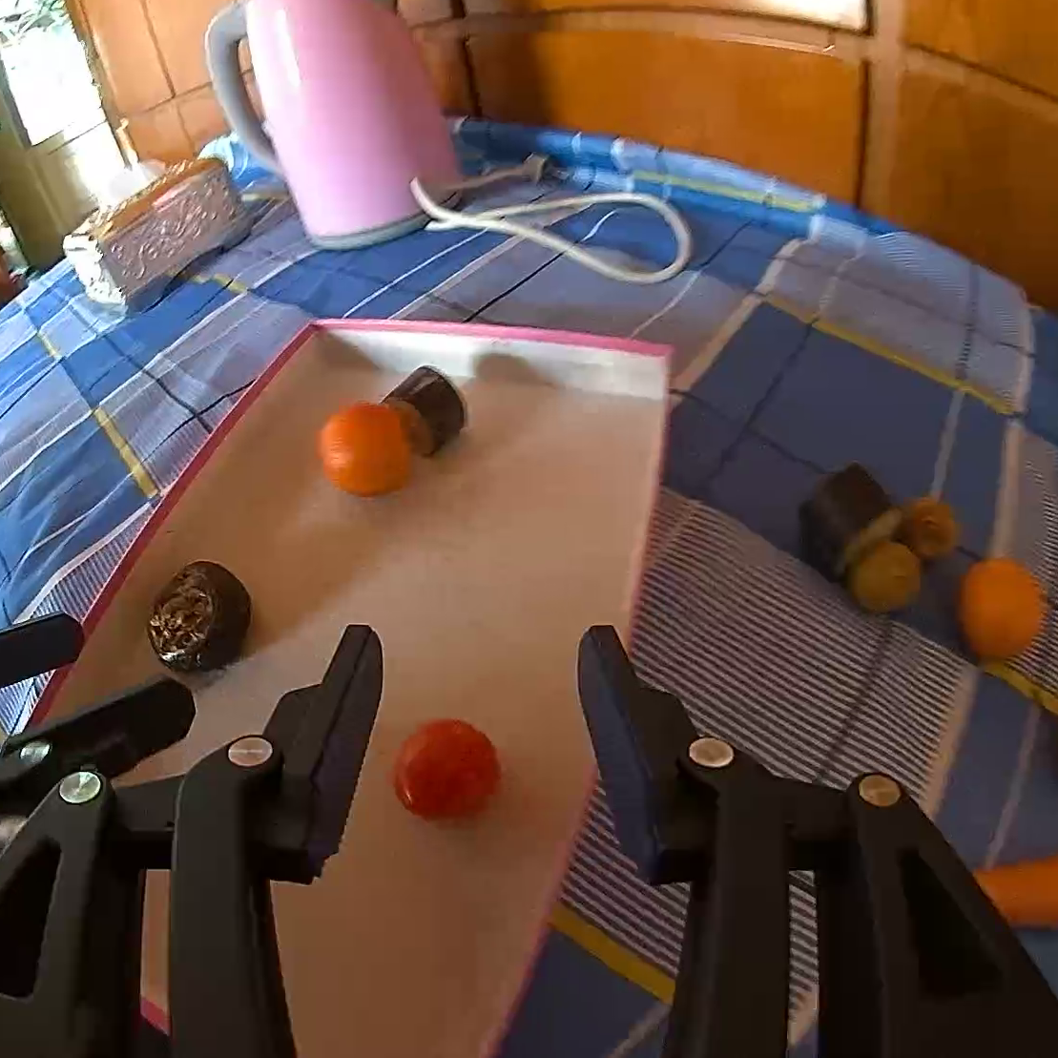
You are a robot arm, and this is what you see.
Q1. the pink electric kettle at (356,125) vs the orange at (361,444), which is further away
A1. That's the pink electric kettle.

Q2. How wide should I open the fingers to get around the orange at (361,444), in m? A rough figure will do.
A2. The orange at (361,444): about 0.04m.

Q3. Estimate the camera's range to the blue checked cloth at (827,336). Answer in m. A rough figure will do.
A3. I'd estimate 0.28m.

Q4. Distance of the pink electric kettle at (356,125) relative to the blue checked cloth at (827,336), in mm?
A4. My estimate is 354mm.

